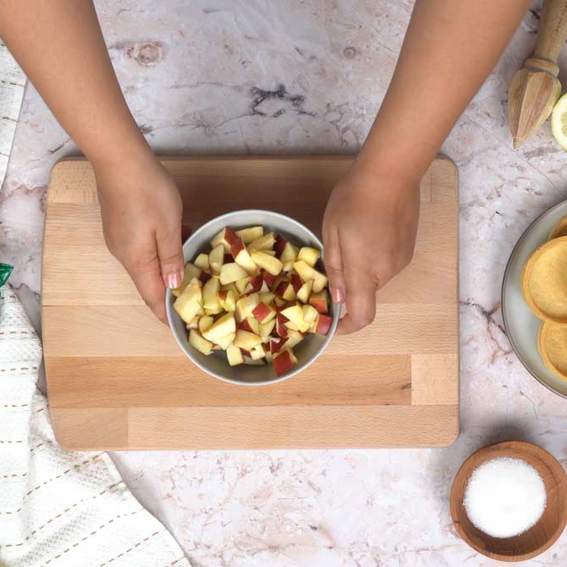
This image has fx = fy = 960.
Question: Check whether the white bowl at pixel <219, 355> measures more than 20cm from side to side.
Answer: nope

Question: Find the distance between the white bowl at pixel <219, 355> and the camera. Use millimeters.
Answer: 757mm

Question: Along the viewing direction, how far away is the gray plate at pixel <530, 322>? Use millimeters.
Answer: 801mm

